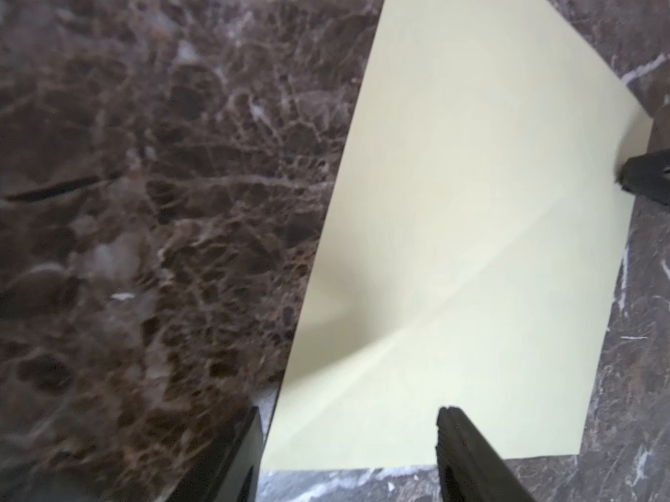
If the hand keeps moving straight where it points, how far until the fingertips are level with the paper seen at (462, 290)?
Roughly 0.05 metres
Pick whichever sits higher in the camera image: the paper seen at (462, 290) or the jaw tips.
The paper seen at (462, 290)
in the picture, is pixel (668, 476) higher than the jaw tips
No
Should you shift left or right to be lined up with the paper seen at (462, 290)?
Right
